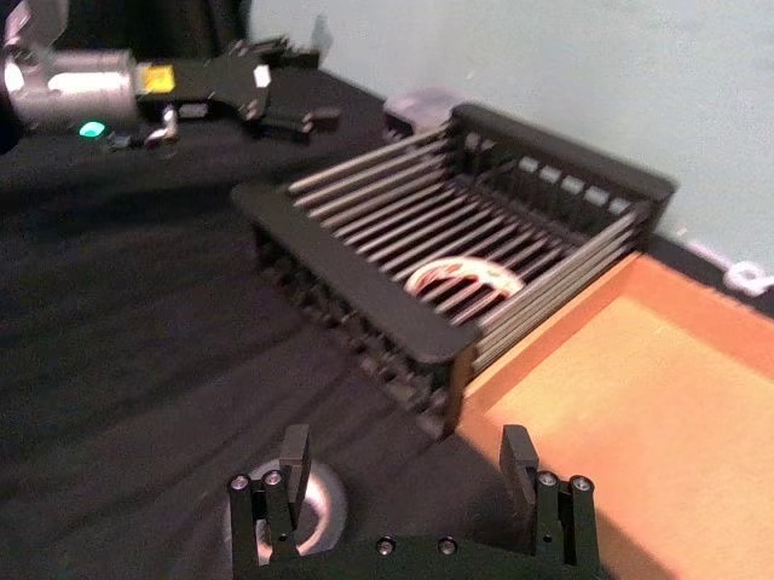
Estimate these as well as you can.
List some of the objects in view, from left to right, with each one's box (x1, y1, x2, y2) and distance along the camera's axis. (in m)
- black dish rack: [233, 104, 675, 437]; 0.299 m
- white and red ring: [405, 256, 525, 298]; 0.372 m
- orange wooden tray: [460, 255, 774, 579]; 0.324 m
- white cable: [687, 240, 774, 297]; 0.400 m

